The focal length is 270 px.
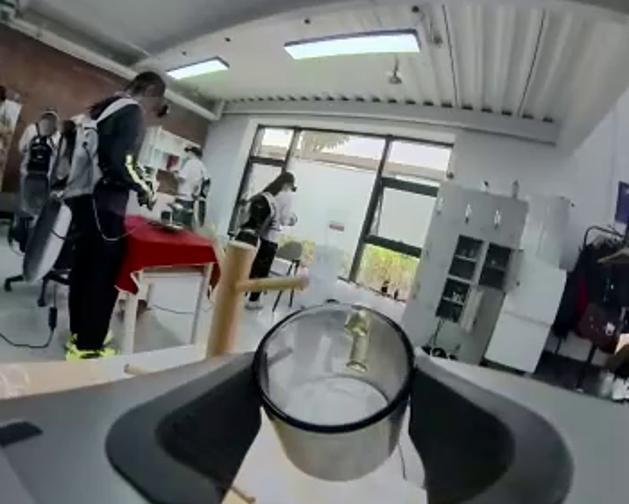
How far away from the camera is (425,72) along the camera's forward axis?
7.402 feet

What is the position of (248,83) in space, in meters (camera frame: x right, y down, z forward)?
(-1.061, -2.551, 3.667)

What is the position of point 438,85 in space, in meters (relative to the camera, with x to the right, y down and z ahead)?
(1.303, -1.780, 2.395)

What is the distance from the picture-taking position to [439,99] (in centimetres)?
267.9

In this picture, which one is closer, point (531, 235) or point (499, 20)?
point (499, 20)

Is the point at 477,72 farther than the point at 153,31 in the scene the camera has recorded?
No

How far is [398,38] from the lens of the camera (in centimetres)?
149.9

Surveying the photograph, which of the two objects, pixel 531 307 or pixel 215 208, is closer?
pixel 531 307

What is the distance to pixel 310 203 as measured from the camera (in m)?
4.12

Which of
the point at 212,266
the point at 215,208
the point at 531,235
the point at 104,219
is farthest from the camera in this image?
the point at 215,208

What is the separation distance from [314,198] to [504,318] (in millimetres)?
3005

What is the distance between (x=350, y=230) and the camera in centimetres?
376.0

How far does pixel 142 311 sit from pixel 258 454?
7.474 ft

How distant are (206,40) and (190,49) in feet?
2.63

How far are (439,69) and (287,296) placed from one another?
3193 millimetres

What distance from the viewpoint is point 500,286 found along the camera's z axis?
7.227 ft

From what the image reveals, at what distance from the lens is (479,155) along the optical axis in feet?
8.72

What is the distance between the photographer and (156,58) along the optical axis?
9.636 ft

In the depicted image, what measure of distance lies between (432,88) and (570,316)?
2.75 m

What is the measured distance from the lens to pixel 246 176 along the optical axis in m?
4.77

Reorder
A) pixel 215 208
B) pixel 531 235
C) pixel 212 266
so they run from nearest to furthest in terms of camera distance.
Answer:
1. pixel 212 266
2. pixel 531 235
3. pixel 215 208

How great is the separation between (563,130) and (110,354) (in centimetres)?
421.5

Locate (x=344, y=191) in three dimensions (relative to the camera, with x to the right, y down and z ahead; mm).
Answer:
(436, -884, 3827)
